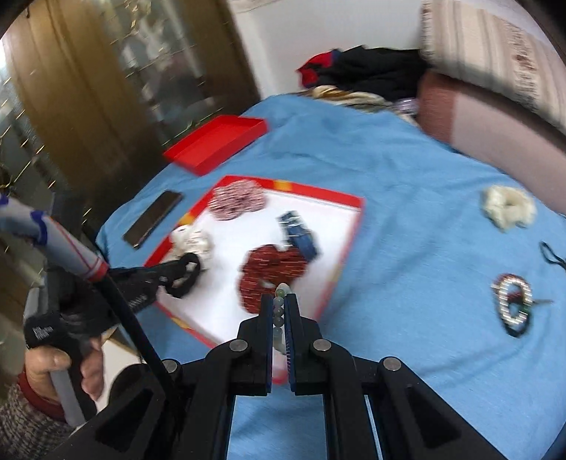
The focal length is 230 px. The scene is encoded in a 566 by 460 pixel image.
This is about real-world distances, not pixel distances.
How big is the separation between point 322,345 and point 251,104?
1238 mm

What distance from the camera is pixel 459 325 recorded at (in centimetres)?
18.8

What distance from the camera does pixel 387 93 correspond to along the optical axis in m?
0.51

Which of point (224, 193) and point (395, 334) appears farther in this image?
point (224, 193)

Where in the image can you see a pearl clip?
(513, 304)

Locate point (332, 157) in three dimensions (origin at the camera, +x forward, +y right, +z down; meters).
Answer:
(0.428, 0.099, -0.144)

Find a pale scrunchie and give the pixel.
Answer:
(507,207)

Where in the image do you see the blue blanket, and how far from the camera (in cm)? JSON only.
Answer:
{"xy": [408, 207], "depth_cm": 31.5}

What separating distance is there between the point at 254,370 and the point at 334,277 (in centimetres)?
21.7

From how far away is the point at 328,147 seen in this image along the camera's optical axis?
45.5 centimetres

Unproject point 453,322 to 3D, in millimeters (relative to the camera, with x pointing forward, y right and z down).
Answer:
(194, 200, 103)

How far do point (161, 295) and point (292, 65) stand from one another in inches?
43.17

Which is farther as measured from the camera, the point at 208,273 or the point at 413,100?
the point at 413,100

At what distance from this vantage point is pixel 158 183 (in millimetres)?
543

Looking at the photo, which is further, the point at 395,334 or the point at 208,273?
the point at 208,273

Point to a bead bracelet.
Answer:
(278, 311)

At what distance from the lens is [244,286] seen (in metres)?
0.24

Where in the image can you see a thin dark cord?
(555, 260)

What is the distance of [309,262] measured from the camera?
10.86 inches

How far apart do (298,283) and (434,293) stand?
171mm

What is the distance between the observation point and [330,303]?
25.0 cm

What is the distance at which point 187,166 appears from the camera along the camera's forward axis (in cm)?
50.9
